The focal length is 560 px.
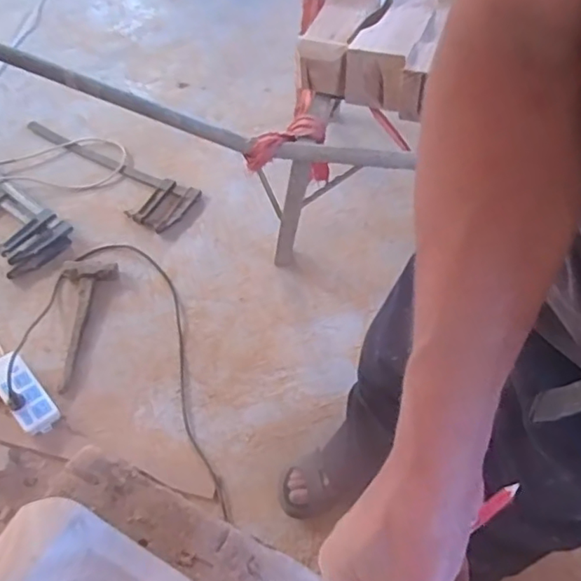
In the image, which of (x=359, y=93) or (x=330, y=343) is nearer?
(x=359, y=93)

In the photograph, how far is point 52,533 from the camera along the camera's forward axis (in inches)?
13.01

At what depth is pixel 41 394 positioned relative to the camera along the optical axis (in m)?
1.143

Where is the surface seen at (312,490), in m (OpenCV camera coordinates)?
(0.040, 0.391, 1.086)

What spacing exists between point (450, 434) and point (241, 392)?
3.128 ft

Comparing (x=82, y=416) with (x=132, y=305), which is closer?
(x=82, y=416)

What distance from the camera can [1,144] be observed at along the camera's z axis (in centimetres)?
153.8

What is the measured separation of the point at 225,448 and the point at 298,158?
2.007 feet

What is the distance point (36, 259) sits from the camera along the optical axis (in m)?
1.349

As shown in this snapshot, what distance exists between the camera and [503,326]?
0.305 meters

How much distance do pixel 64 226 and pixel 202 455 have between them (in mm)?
702

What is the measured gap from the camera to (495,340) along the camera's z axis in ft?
1.000

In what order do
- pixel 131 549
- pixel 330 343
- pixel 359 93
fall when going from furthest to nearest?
pixel 330 343
pixel 359 93
pixel 131 549

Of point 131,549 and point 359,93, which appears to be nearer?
point 131,549

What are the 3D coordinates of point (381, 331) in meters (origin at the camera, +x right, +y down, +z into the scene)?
(0.125, 0.058, 0.783)

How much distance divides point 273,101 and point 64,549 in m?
1.563

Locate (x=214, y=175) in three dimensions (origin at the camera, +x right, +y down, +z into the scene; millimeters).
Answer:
(-213, -318, 1530)

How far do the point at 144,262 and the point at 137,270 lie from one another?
27 mm

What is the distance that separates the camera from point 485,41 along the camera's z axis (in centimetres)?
28.4

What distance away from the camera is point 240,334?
1314mm

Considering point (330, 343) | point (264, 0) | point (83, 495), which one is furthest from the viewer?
point (264, 0)

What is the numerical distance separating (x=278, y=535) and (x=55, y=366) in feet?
1.974

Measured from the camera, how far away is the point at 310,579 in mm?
434
